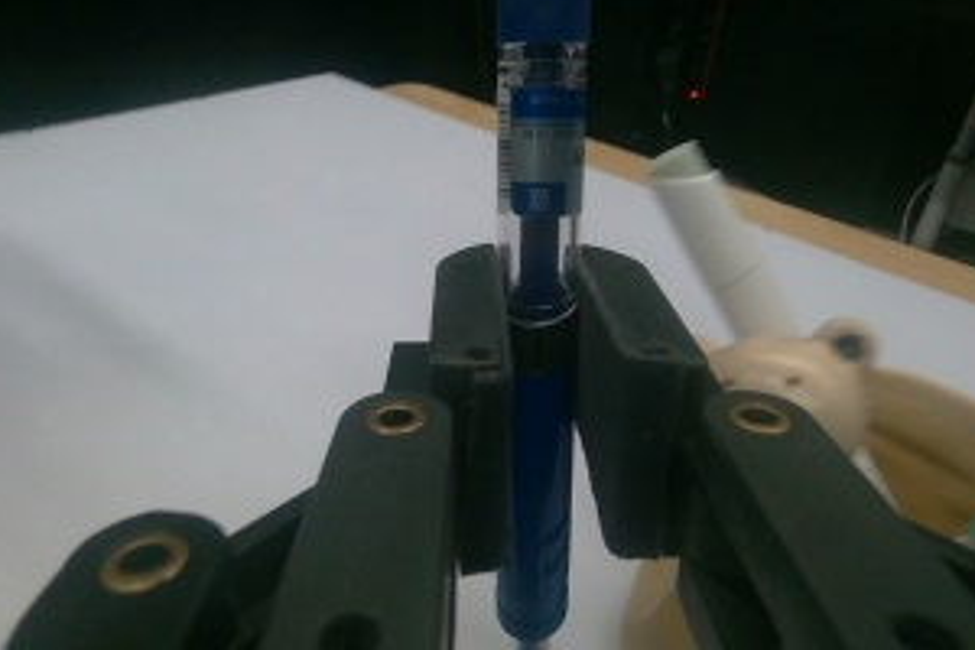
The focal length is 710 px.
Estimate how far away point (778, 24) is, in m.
1.746
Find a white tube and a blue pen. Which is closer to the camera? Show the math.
White tube: at (716, 235), depth ≈ 13.8 cm
Blue pen: at (531, 251), depth ≈ 8.5 cm
Depths: 8.5 < 13.8
Answer: blue pen
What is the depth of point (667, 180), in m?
0.137
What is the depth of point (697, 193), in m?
0.136
